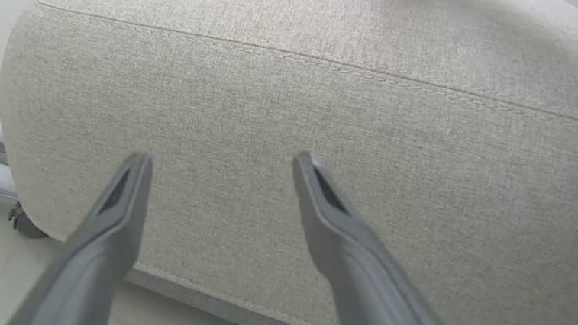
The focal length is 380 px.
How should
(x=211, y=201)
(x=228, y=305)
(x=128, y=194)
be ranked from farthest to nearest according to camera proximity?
(x=228, y=305), (x=211, y=201), (x=128, y=194)

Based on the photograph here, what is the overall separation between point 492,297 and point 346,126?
0.143 m

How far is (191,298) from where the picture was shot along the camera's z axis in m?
0.360

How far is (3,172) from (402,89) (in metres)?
0.497

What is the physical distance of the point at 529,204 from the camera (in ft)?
0.733

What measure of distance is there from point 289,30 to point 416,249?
15.8 centimetres

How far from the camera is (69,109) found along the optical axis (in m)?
0.251

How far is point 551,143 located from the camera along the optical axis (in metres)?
0.219

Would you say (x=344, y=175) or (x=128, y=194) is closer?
(x=128, y=194)

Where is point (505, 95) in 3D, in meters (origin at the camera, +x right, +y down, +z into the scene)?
(0.120, -0.038, 0.223)

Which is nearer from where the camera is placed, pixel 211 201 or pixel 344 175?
pixel 344 175

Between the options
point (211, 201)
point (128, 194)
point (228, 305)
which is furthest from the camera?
point (228, 305)

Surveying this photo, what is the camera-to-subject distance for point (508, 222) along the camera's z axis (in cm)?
22.8

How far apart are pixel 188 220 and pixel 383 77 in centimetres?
16.8

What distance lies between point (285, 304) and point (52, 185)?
21.9 cm

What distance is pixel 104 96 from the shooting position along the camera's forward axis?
0.791 feet

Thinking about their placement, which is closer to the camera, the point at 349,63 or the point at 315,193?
the point at 315,193

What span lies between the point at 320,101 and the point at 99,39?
158mm

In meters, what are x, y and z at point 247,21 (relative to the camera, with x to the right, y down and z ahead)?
(-0.027, -0.093, 0.238)

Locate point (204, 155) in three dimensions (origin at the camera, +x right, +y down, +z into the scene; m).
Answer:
(-0.057, -0.005, 0.244)

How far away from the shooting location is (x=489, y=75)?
0.227 m

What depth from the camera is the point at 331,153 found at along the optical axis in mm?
230

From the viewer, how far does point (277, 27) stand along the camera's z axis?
9.30 inches
